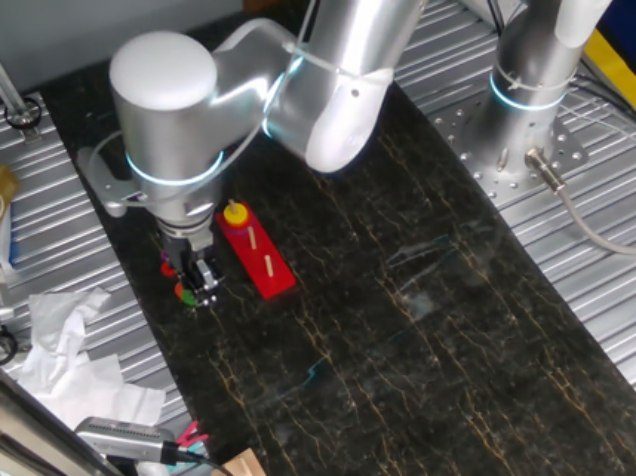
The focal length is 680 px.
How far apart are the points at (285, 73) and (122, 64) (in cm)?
15.9
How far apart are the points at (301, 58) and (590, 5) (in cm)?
43.9
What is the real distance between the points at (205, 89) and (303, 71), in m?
0.10
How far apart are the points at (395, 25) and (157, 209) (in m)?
0.32
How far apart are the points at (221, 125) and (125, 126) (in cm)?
9.1
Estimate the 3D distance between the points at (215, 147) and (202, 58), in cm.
11.9
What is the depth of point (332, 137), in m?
0.66
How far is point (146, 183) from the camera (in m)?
0.72
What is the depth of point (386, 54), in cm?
64.3
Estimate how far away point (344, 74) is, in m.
0.64
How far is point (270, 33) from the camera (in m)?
0.69
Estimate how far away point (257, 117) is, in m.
0.69
